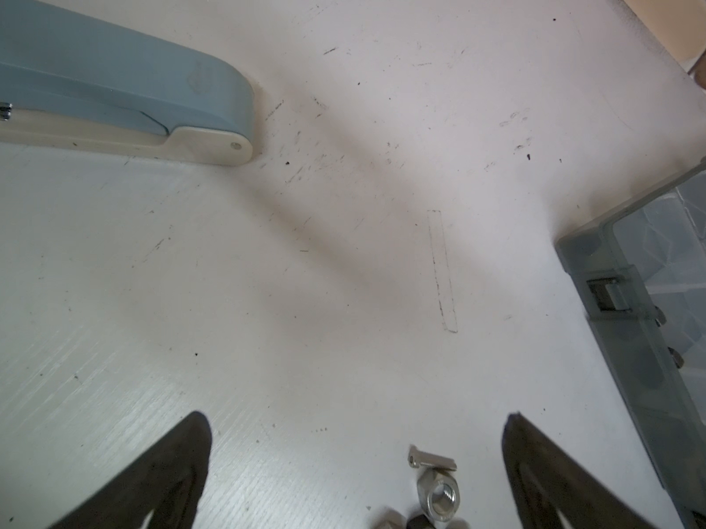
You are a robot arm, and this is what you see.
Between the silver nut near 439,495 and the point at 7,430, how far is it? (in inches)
As the crow flies, the point at 7,430 to the silver nut near 439,495 is 9.4 in.
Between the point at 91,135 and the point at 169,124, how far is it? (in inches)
As the crow flies, the point at 169,124 to the point at 91,135 is 2.0 in.
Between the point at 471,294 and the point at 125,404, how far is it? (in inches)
As the crow flies, the point at 125,404 to the point at 471,294 is 9.1 in.
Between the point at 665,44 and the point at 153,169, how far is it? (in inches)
As the crow flies, the point at 153,169 to the point at 665,44 is 23.5 in.
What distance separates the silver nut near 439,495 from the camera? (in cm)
The distance from the camera to the silver nut near 439,495 is 18.9 cm.
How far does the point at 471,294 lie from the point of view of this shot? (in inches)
Measured from the camera, the point at 471,294 is 9.0 in away.
